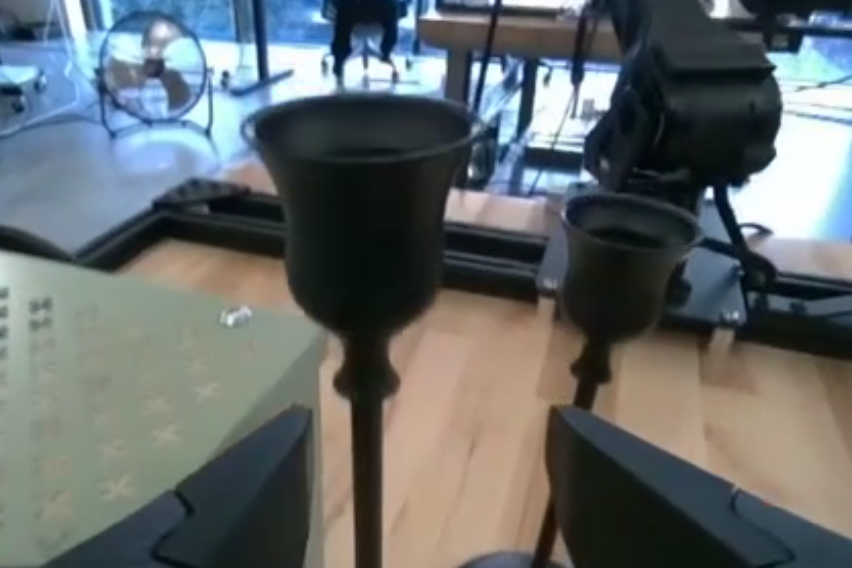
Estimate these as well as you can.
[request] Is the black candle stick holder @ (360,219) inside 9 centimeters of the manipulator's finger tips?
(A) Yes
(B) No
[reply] (A)
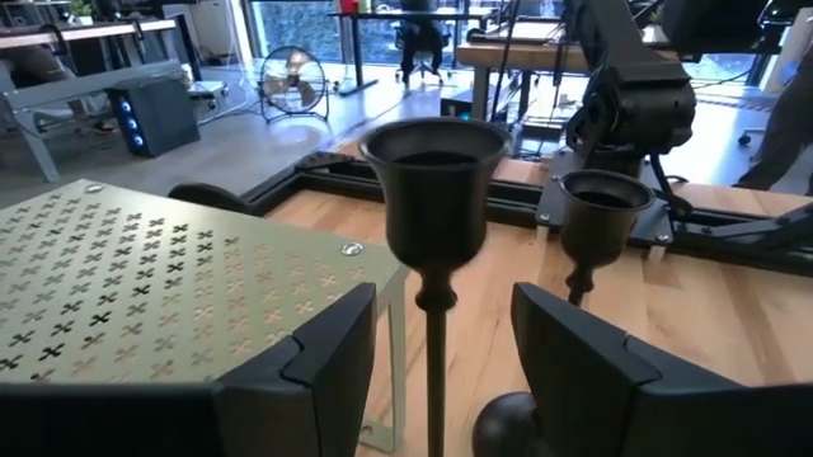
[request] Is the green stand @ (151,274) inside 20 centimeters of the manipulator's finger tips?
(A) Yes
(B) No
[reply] (A)
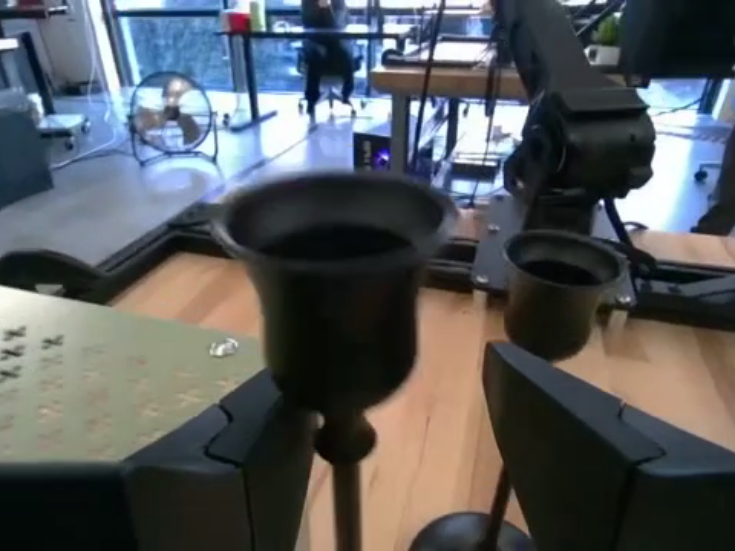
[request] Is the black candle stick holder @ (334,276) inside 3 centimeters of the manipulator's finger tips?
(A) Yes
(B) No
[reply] (B)
